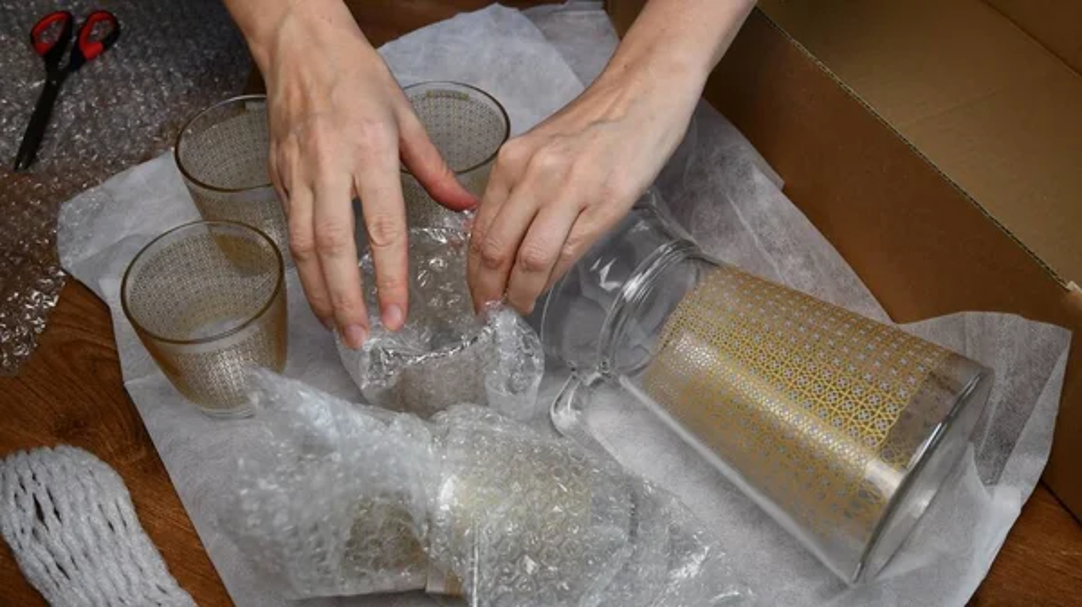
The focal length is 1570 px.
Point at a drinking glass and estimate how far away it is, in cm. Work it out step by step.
Position in the image: (210, 310)
Edges: (193, 224), (229, 415)
Apparent size = √((229 - 193)² + (415 - 224)²) = 194 px
True size ≈ 10.7 cm
Distance = focal length × true size / apparent size = 1570 × 10.7 / 194 = 86.6 cm
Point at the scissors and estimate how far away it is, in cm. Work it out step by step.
Position in the image: (60, 71)
Edges: (15, 168), (94, 11)
Apparent size = √((94 - 15)² + (168 - 11)²) = 176 px
True size ≈ 12.1 cm
Distance = focal length × true size / apparent size = 1570 × 12.1 / 176 = 107.9 cm
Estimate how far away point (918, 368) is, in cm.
79.3
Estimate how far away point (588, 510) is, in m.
0.768
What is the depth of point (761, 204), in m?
0.980
